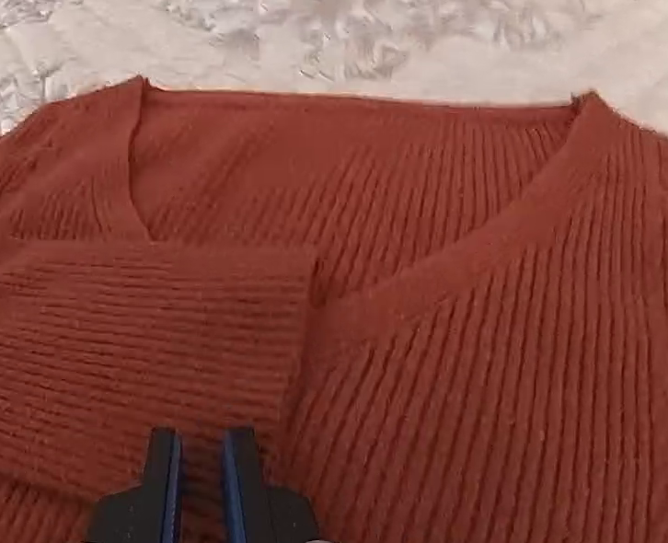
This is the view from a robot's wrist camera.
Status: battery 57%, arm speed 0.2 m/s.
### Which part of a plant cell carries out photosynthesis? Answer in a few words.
The chloroplast.

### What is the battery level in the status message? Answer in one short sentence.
The battery level is 57%.

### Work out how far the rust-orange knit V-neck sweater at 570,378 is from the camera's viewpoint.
116 mm

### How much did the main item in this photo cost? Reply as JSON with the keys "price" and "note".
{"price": null, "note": "The photo doesn't show what it cost, so I can't tell."}

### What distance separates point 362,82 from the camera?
212 mm

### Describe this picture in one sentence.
A rust-coloured ribbed sweater with a V-neck lies on a pale patterned surface, with the two dark jaws of a gripper at the bottom of the view.

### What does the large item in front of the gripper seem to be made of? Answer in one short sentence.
It seems to be made of ribbed knit fabric.

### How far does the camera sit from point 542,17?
239 mm

